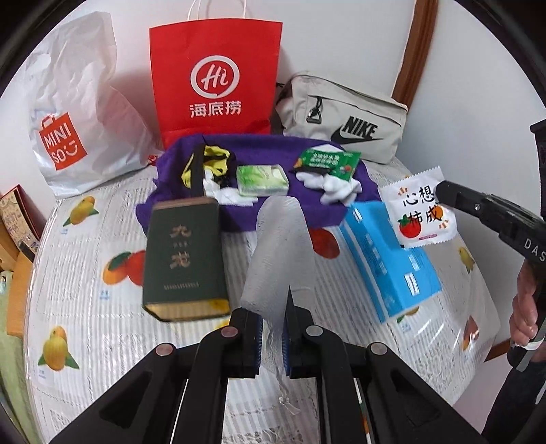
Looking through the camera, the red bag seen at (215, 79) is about 278 mm away.
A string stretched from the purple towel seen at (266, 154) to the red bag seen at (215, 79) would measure 182 mm.
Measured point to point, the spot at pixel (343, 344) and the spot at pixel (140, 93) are 541 mm apart.
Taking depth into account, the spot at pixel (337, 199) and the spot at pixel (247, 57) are 288 mm apart.
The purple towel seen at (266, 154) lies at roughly 395 mm from the camera.
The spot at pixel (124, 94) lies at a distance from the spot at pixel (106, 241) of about 344 mm.
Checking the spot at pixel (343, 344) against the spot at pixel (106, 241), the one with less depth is the spot at pixel (343, 344).
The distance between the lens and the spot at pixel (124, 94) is 299 mm.
